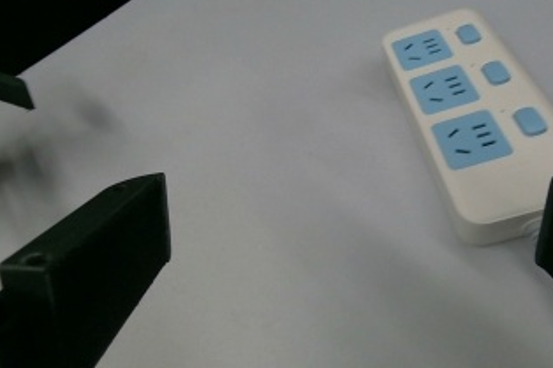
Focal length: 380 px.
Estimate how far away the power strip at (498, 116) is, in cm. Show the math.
Actual size ≈ 7.3 cm
Edges: (424, 147), (544, 97)
Size in the image = √((544 − 424)² + (147 − 97)²) = 130 px
Depth = focal length × actual size / size in the image = 380 × 7.3 / 130 = 21.3 cm
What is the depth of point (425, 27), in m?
0.276
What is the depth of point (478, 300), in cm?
18.9
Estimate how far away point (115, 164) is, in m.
0.328
